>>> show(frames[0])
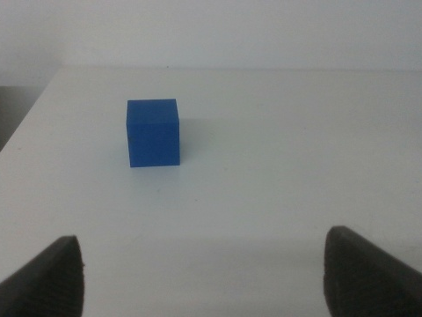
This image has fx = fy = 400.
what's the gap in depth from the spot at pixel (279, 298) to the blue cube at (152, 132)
9.9 cm
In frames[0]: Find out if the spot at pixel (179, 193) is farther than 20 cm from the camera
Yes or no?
yes
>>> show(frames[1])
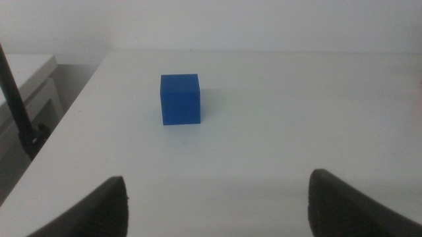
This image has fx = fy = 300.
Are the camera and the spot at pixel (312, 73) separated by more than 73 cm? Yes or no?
no
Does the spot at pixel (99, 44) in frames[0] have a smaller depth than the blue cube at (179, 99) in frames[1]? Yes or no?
no
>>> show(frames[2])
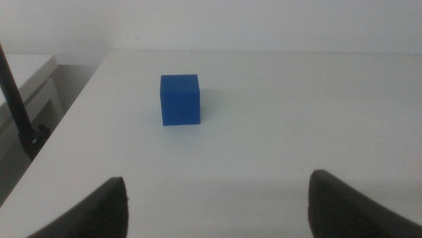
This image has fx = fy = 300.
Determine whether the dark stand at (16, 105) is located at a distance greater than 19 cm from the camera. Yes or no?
yes
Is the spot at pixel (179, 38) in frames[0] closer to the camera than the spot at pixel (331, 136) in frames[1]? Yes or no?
no
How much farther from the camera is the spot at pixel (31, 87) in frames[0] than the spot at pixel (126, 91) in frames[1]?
16.6 cm
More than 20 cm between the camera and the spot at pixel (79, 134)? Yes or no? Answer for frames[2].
yes
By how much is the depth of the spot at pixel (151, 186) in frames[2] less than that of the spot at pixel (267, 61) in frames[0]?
30.9 cm
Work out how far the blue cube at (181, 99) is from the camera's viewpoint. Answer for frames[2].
37.9 cm
